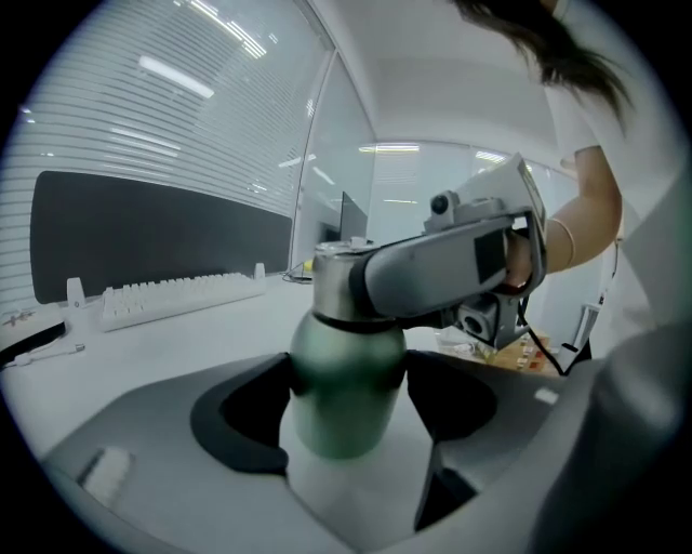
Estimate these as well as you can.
Say the depth of the surface at (235, 250).
roughly 0.442 m
Between the surface at (470, 214) and the metal bottle near (347, 368), what's closest to the camera?
the metal bottle near (347, 368)
What's the z-distance of the surface at (237, 340) from the camera?
roughly 0.188 m
which one closer to camera, the surface at (376, 211) or the surface at (431, 299)?
the surface at (431, 299)
Tell me by how much the surface at (213, 177) is farther from the camera than the surface at (283, 347).
roughly 0.154 m
Distance between the metal bottle near (347, 368) and the surface at (213, 177) please
roughly 0.581 m
